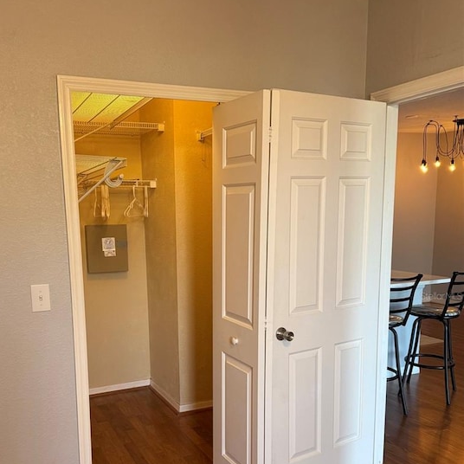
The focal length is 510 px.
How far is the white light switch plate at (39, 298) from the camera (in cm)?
236.7
